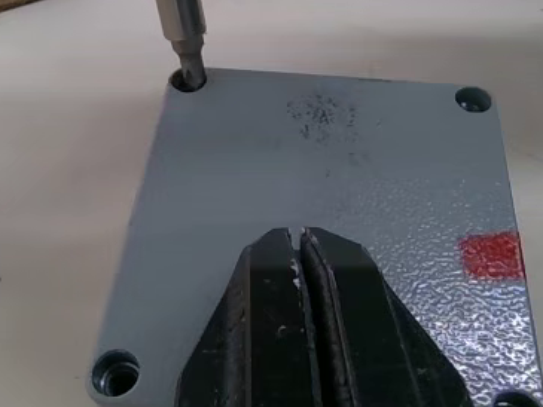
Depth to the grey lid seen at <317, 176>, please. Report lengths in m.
around 0.116 meters
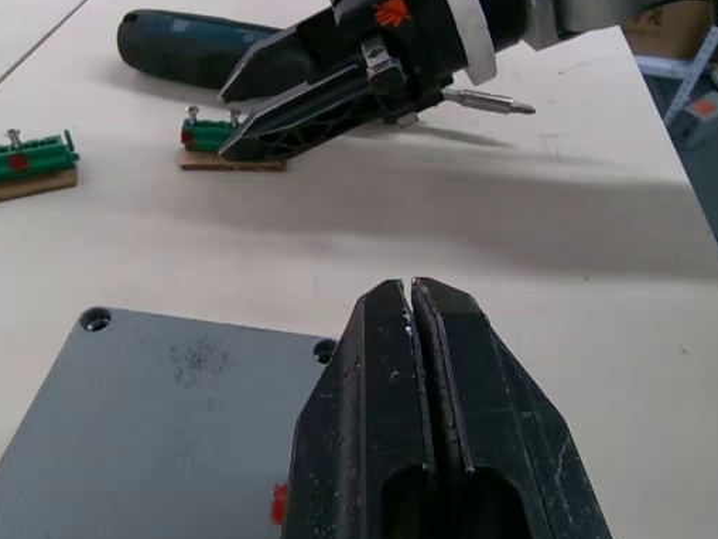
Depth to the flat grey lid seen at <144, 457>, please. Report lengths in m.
around 0.122 meters
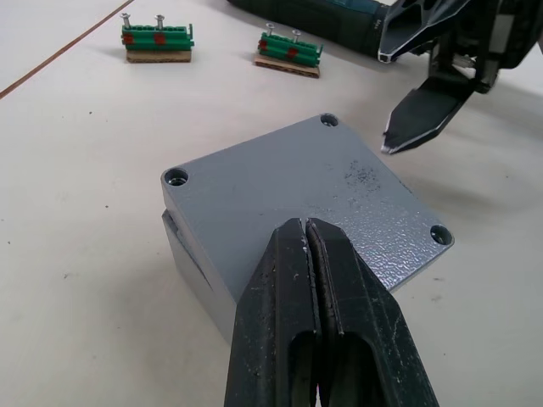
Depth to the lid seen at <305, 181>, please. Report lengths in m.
around 0.119 meters
